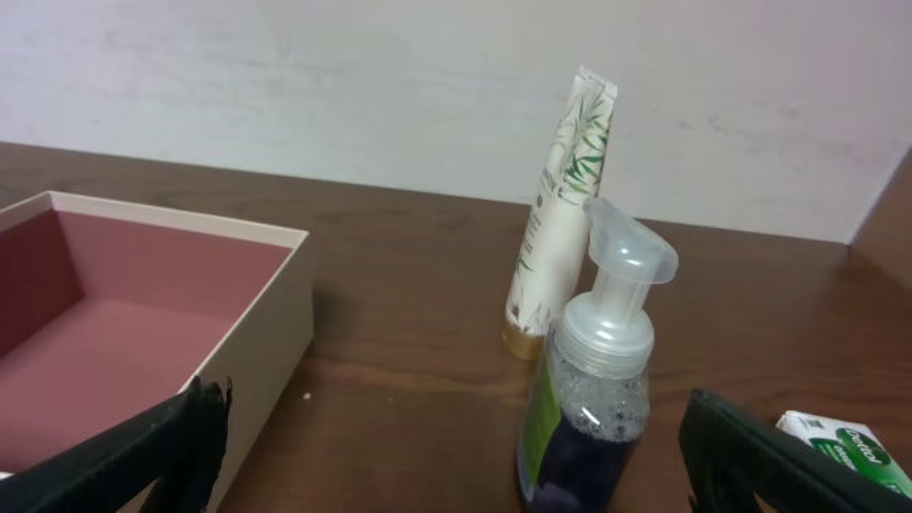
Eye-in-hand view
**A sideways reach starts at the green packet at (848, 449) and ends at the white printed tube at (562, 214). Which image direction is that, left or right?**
left

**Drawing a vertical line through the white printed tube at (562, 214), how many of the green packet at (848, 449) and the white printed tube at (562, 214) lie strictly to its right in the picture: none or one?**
one

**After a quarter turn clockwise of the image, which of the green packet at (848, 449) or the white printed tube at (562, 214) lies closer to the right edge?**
the white printed tube

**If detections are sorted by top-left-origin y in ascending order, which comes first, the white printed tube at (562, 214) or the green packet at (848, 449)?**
the white printed tube

